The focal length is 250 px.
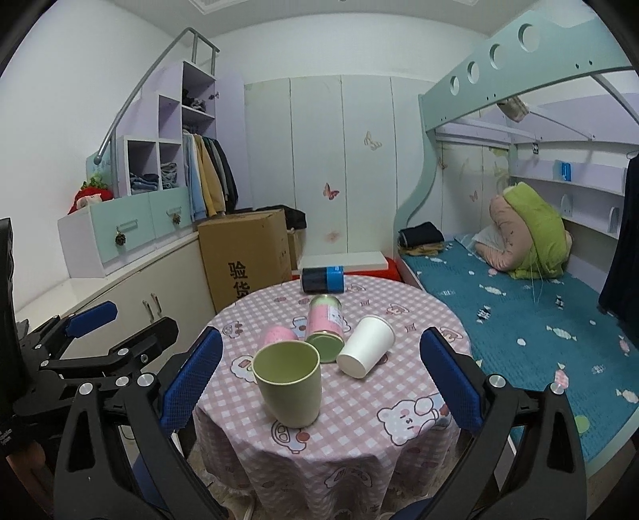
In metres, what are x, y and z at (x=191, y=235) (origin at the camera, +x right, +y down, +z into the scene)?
(-0.743, -0.146, 1.302)

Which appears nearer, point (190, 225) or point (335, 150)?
point (190, 225)

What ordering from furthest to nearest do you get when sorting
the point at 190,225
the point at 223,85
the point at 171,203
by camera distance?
the point at 223,85
the point at 190,225
the point at 171,203

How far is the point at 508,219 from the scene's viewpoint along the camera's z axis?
1222 mm

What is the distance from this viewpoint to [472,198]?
1.753 metres

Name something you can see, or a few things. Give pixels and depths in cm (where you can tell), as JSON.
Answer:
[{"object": "dark blue can", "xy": [322, 278], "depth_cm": 62.8}, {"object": "pink cup", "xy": [277, 335]}, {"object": "pink can", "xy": [326, 326], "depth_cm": 39.0}, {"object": "green cup", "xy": [288, 383]}, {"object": "white paper cup", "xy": [366, 347], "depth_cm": 34.9}, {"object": "round table", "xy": [359, 420], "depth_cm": 27.5}]

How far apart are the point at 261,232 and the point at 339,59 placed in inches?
61.43

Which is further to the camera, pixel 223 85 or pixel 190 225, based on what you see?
pixel 223 85

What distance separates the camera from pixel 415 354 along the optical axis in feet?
1.271

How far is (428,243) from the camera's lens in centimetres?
163.6

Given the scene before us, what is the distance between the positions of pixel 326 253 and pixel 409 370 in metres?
1.672

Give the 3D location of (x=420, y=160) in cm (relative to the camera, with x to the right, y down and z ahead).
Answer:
(79.9, -78.4, 171.4)

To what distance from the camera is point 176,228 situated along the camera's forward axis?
121.2 cm

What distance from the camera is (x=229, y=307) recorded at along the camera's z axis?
23.88 inches

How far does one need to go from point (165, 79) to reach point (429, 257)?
2207 mm

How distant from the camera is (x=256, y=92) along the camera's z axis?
5.264 ft

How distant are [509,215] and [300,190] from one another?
5.014 ft

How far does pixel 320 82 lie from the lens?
1565 millimetres
